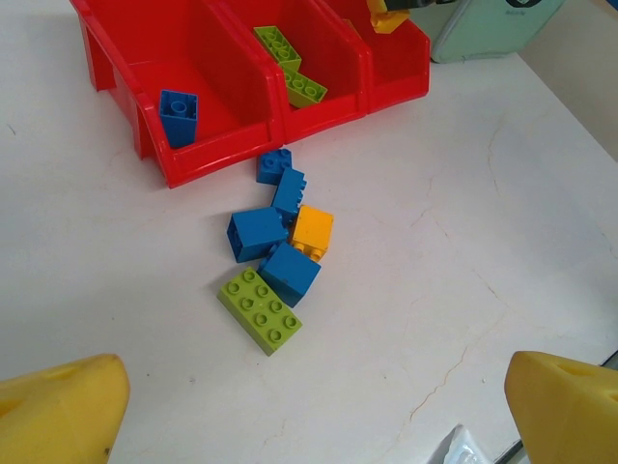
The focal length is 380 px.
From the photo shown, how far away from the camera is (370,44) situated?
520 mm

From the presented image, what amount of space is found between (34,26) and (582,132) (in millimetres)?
794

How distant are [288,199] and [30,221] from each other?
0.658ft

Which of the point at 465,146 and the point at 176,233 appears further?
the point at 465,146

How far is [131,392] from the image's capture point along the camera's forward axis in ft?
0.830

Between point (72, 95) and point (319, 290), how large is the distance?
11.50 inches

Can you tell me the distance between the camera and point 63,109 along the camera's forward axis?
0.341 m

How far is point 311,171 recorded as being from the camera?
15.77 inches

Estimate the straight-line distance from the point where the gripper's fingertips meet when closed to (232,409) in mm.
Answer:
204

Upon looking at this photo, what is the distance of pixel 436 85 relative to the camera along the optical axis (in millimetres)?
565

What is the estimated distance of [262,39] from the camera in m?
0.444

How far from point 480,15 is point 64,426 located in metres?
0.648

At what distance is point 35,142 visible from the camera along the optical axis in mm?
317

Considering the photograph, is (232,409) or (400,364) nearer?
(232,409)

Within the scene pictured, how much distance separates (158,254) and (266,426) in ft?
0.508

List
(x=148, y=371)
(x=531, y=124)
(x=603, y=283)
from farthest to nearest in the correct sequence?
1. (x=531, y=124)
2. (x=603, y=283)
3. (x=148, y=371)

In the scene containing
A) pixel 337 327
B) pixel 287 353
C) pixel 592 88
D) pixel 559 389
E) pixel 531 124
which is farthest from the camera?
pixel 592 88

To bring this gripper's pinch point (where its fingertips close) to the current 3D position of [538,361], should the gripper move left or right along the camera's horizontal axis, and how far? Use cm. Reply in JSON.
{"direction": "right", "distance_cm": 4.8}

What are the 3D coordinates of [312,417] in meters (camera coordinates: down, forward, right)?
(0.139, 0.283, 0.002)

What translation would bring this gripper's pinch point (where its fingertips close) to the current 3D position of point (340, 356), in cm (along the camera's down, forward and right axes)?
(6.8, 21.9, 2.4)

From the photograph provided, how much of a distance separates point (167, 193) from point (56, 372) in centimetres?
26.8

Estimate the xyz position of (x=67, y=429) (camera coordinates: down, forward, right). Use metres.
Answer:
(0.039, 0.073, -0.047)

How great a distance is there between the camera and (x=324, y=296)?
1.099 feet

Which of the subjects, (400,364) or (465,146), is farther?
(465,146)

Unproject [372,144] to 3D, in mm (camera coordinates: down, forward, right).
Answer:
(-104, 453, 75)

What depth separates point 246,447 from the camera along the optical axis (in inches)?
10.20

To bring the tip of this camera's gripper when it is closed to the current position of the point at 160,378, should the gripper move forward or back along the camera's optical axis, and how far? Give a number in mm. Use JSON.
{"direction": "forward", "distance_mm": 169}
